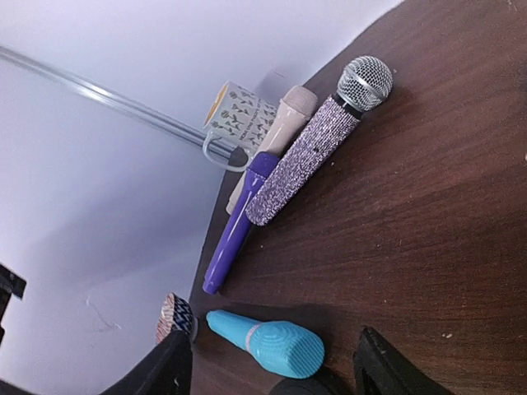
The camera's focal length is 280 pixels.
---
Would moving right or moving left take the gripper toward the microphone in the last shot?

Right

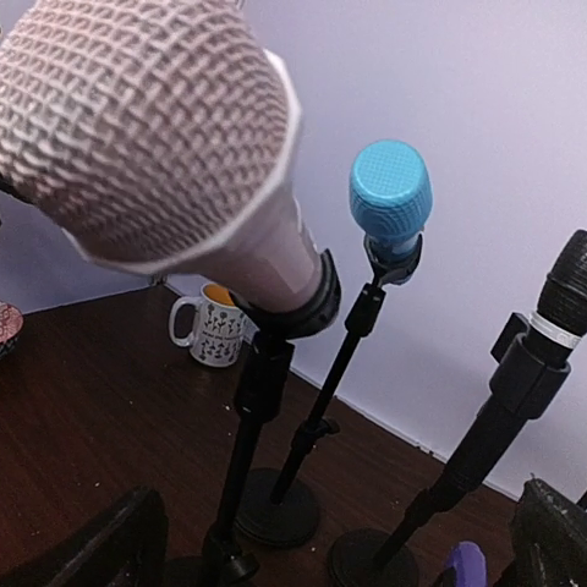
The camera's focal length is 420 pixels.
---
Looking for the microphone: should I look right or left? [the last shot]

Right

